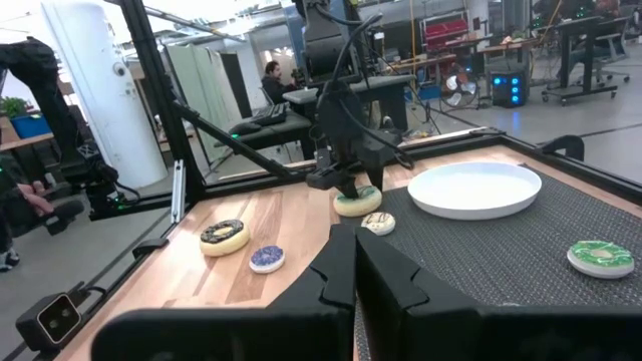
- forward reach from the jaw tips to the green donut at (600, 254) (centimeters): 17.9
- wrist frame vert delta from the gripper's centerline to the green donut at (600, 254) (centimeters; use signs: + is down): +12.3
- fingertip-to-green donut at (600, 254) lateral offset (centimeters; count right as positive): +26.1
